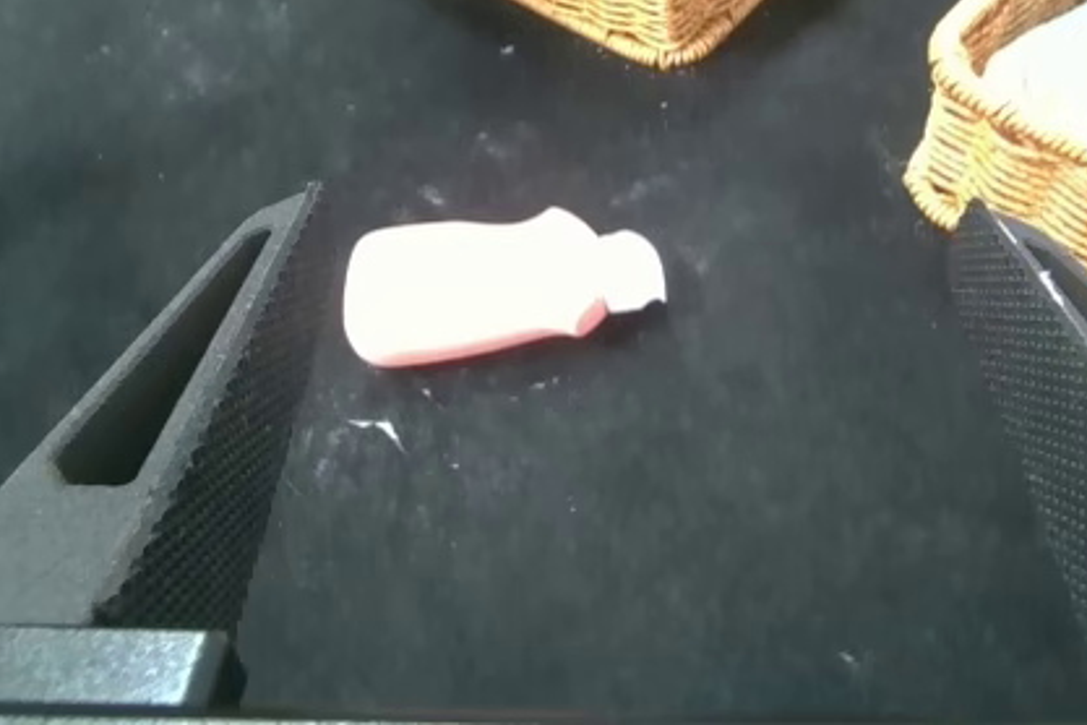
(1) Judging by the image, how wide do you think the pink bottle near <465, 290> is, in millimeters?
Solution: 47 millimeters
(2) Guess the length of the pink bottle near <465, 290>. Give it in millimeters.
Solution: 118 millimeters
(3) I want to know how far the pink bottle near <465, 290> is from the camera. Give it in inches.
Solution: 12.0 inches
